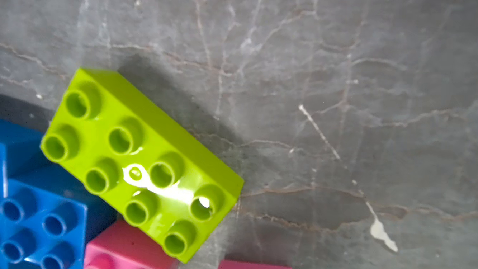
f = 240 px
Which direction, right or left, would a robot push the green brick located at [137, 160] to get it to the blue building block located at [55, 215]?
Left.
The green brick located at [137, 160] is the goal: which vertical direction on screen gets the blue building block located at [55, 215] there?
Up.
